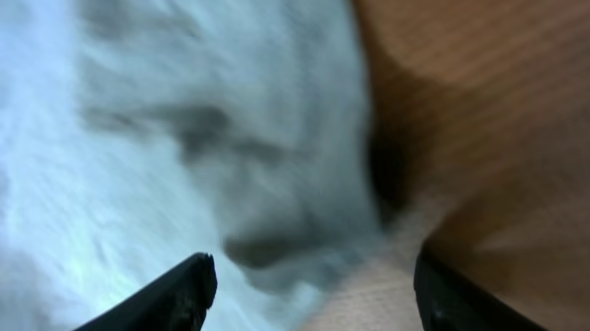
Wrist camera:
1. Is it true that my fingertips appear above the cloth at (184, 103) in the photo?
no
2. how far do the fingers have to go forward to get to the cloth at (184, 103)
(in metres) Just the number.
0.045
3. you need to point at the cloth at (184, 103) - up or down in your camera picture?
up
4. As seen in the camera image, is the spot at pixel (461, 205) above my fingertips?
yes
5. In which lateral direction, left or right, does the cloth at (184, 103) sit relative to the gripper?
left
